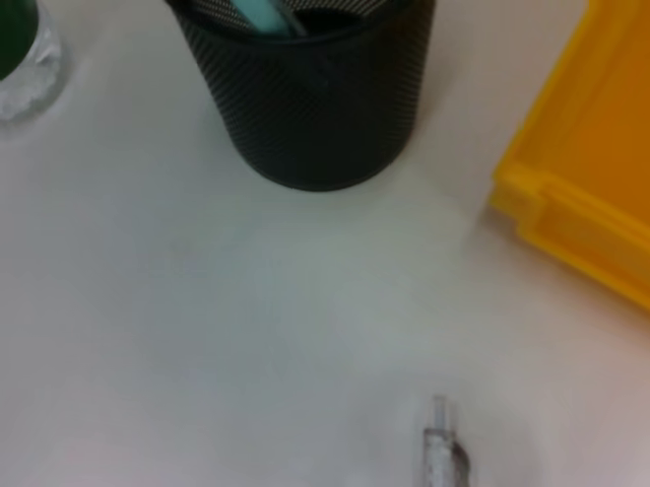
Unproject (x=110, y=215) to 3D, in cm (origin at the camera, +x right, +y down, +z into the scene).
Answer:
(-8.8, -1.2, 24.5)

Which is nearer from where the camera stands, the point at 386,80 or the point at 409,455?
the point at 386,80

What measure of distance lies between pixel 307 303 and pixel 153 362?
0.198 feet

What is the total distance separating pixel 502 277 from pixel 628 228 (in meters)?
0.06

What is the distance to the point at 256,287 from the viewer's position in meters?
0.23

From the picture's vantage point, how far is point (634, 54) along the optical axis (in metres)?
0.25

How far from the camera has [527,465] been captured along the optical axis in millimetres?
212

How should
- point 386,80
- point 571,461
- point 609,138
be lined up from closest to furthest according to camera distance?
point 386,80
point 571,461
point 609,138

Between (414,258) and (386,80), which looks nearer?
(386,80)

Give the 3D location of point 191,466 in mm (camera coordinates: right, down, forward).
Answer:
(-49, 78, 217)

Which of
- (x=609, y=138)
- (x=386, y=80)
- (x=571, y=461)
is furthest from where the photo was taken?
(x=609, y=138)

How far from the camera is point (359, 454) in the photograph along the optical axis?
0.22 metres

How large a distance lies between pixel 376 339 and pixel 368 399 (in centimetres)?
2.2

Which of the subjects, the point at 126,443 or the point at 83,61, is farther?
the point at 83,61

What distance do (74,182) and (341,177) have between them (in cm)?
10.9

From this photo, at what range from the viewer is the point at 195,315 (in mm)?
232

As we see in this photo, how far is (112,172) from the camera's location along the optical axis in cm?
25.1

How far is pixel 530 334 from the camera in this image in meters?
0.23

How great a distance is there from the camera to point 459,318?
22.7cm

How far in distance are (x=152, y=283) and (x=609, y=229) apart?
161mm

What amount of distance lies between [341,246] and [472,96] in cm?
8.3

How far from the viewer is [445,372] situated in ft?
0.73

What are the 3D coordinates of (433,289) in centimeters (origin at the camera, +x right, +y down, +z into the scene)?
(3.8, 1.7, 23.1)
